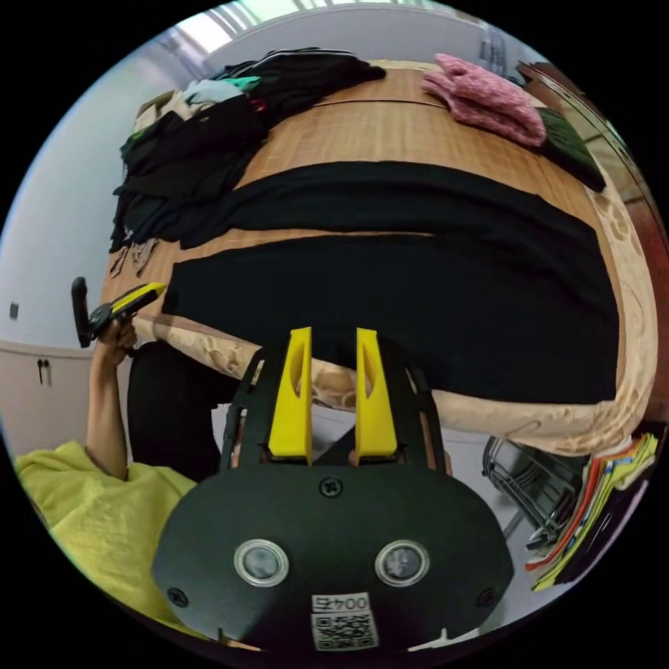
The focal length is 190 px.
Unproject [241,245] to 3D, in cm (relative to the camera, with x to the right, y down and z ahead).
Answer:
(-20.3, -19.5, 35.6)

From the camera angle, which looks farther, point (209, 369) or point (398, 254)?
point (209, 369)

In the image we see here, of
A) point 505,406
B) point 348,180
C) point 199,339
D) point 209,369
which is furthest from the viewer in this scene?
point 209,369

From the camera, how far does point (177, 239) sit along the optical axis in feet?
1.365

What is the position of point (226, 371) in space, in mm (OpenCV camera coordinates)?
(-241, 74, 377)

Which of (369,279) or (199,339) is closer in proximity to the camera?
(369,279)

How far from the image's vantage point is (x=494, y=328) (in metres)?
0.232

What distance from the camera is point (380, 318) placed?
0.272 meters

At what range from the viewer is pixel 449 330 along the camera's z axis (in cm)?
24.9

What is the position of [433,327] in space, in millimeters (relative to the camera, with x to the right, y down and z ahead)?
(136, -14, 254)

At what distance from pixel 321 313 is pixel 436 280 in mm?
181

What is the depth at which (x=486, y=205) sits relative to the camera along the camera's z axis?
23.6 centimetres

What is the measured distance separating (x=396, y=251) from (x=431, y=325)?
12.7 cm

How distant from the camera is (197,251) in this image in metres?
0.394

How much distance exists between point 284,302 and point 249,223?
0.723ft

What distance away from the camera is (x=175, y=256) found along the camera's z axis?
0.421 meters

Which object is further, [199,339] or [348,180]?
[199,339]

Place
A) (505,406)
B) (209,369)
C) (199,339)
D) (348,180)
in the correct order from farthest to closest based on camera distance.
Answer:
(209,369) > (199,339) > (348,180) > (505,406)

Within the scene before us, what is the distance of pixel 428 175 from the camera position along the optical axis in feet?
0.878

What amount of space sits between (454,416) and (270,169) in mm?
665

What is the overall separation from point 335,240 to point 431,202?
0.607ft

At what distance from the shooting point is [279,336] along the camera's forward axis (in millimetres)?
306

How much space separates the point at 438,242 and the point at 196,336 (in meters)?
0.502
